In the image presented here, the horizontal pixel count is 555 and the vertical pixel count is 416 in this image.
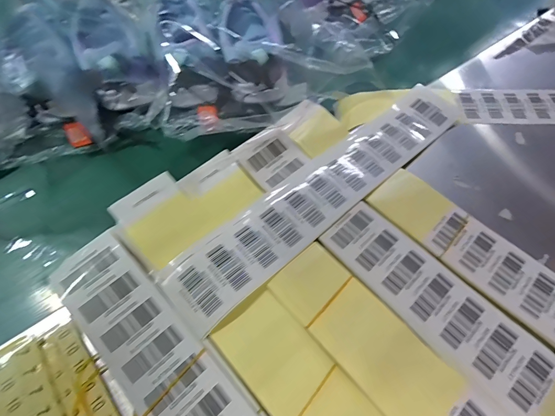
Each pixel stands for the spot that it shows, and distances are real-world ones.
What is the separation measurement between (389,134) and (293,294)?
18.6 centimetres

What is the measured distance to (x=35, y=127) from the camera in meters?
0.34

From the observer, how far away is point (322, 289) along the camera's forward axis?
234mm

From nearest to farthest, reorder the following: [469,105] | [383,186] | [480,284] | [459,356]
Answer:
[459,356] < [480,284] < [383,186] < [469,105]

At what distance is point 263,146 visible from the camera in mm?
293

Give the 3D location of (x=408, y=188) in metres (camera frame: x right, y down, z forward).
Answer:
(0.118, -0.017, 0.278)

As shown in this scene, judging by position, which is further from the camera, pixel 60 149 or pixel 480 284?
pixel 60 149

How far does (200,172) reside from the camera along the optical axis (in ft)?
0.91

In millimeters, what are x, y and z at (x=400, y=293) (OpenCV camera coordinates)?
(90, 63, 227)

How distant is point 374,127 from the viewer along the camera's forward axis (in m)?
0.32

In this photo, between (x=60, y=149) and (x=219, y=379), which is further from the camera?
(x=60, y=149)

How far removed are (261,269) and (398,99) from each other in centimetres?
23.6

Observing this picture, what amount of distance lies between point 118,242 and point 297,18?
318 mm

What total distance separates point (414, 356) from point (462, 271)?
7.8 cm

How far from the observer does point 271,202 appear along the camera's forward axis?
271mm

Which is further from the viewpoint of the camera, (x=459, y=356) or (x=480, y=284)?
(x=480, y=284)

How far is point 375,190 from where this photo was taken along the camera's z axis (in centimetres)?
27.6

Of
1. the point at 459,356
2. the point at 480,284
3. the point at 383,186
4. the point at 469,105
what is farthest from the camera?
the point at 469,105

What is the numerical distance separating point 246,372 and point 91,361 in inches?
4.25

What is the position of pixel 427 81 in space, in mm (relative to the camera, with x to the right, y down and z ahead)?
(283, -238, 580)

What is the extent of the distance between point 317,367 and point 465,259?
0.469ft

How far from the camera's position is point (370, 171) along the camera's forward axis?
0.933 ft

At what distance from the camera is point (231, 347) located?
0.725ft
